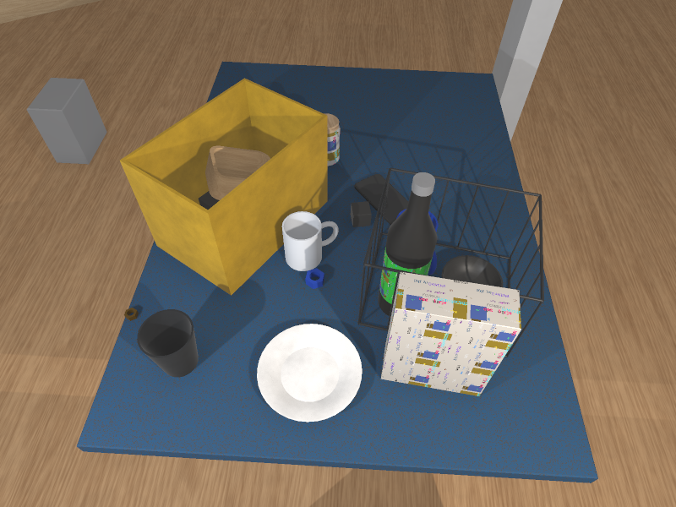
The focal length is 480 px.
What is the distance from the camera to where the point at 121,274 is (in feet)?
5.933

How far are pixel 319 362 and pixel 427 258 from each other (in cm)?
25.1

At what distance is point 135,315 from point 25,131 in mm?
1981

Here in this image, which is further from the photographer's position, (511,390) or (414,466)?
(511,390)

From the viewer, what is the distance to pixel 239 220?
79.7 cm

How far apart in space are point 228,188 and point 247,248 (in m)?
0.109

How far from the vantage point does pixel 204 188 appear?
0.991 m

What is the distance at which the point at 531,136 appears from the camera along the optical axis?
7.741ft

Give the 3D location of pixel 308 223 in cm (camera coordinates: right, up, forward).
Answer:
(-5.5, 5.7, 92.1)

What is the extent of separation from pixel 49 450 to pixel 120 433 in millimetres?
903

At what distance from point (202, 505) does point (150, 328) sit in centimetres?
81.5

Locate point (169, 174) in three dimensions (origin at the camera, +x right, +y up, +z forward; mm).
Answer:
(-310, 145, 890)

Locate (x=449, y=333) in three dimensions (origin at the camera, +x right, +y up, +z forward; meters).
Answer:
(0.150, -0.107, 0.647)

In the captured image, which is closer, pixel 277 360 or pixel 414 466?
pixel 414 466

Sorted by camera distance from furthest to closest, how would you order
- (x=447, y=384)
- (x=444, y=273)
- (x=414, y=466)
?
1. (x=444, y=273)
2. (x=447, y=384)
3. (x=414, y=466)

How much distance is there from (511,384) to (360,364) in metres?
0.250

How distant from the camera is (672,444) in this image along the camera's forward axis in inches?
57.30

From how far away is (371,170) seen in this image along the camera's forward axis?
1110 mm

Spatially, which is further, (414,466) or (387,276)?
(387,276)

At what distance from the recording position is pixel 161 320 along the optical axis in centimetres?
76.8

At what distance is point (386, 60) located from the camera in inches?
108.97

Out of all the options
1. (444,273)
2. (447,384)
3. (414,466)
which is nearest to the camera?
(414,466)

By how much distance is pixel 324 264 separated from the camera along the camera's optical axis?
94.0cm
